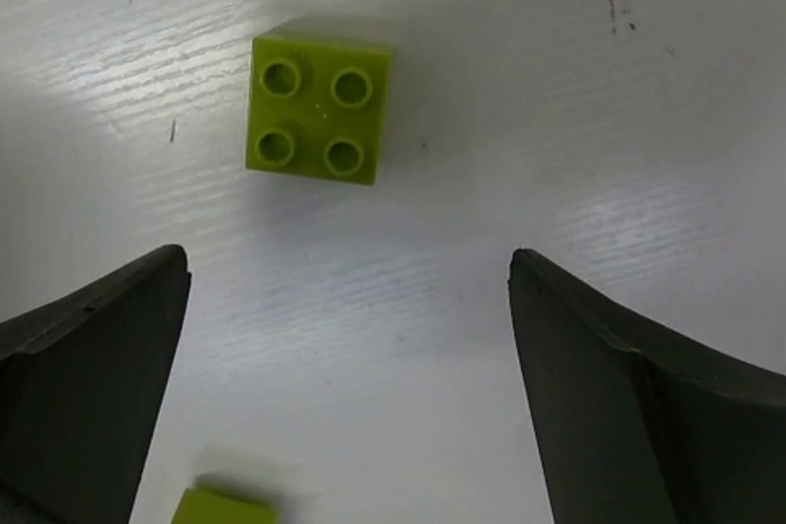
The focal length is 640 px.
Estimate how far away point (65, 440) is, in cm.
9.1
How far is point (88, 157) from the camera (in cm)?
17.5
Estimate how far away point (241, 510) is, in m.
0.20
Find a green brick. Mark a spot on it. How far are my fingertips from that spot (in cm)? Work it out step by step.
Where the fingertips would meet: at (345, 263), depth ~ 14.9 cm
Green brick: at (318, 87), depth ~ 14.5 cm
Forward = object depth - fingertip depth = 14.5 - 14.9 = -0.4 cm
Right of the fingertips ~ -0.6 cm
Down from the fingertips ~ -4.0 cm
Total distance = sqrt(forward**2 + right**2 + down**2) = sqrt((-0.4)**2 + (-0.6)**2 + (-4.0)**2) = 4.1 cm
